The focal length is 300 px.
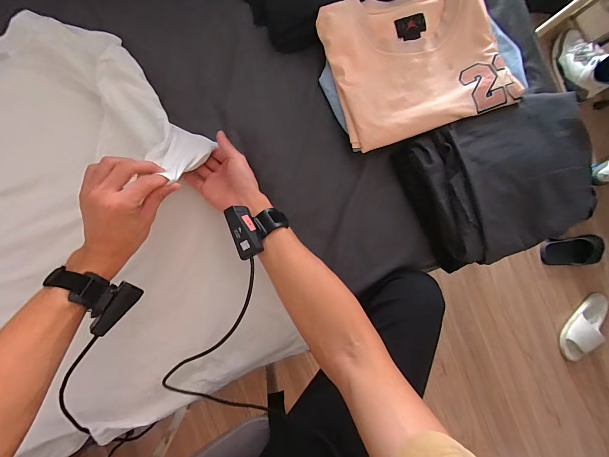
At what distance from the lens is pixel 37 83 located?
1.567 ft

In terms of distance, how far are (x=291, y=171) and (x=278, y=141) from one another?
0.188ft

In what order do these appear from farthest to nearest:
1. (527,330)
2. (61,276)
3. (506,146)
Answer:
(527,330) → (506,146) → (61,276)

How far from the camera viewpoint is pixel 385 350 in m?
0.353

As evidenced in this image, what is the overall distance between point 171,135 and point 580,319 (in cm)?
140.6

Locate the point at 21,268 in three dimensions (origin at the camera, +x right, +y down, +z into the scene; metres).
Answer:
(-0.452, 0.063, 0.497)

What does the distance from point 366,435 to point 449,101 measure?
1.739ft

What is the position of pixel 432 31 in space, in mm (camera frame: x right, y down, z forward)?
(241, -368, 550)

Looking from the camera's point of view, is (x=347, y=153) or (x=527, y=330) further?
(x=527, y=330)

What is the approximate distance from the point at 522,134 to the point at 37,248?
0.857 meters

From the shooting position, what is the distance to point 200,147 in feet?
1.633

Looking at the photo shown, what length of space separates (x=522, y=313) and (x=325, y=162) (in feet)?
3.279

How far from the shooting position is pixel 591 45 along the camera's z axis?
3.536ft

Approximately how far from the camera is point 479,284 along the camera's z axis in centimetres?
104.1

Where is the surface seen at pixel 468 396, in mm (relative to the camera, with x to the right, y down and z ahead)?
(559, 571, 1023)

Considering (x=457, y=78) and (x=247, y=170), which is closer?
(x=247, y=170)

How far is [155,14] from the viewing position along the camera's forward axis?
517 millimetres

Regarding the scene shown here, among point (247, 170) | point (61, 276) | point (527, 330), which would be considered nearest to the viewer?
point (61, 276)

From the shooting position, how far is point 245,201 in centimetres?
45.5

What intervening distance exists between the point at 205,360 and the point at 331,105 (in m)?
0.500

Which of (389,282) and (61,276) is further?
(389,282)

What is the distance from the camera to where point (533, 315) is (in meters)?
1.078

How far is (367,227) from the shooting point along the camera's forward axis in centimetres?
54.7
